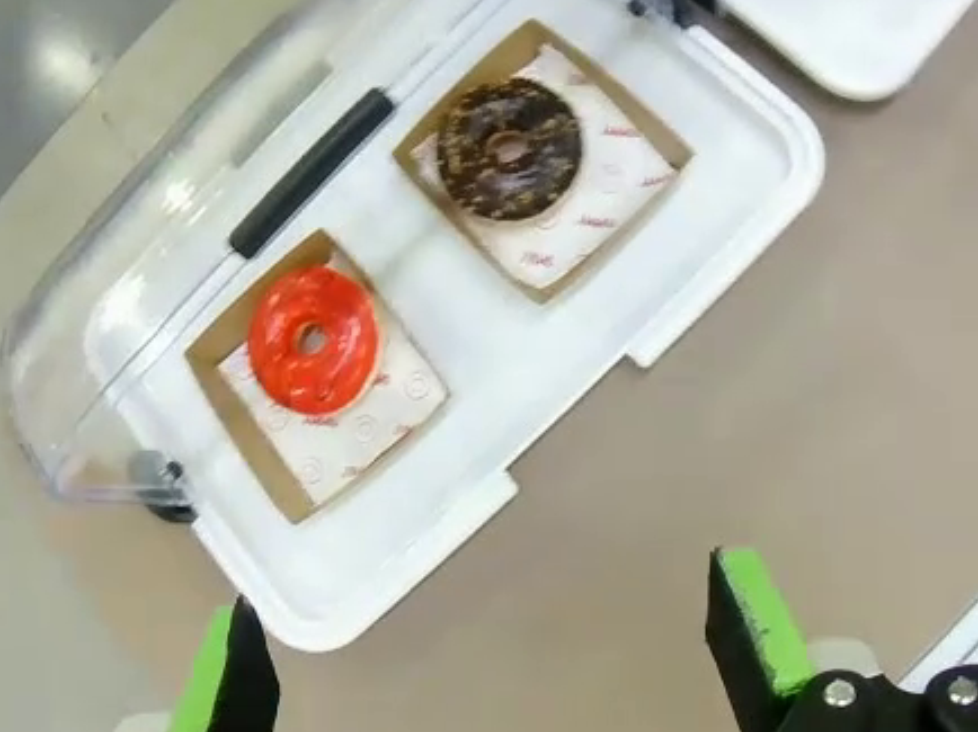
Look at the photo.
true width of the chocolate donut at column 508, row 154 - 0.09 m.
the red donut at column 312, row 325 depth estimate - 0.51 m.
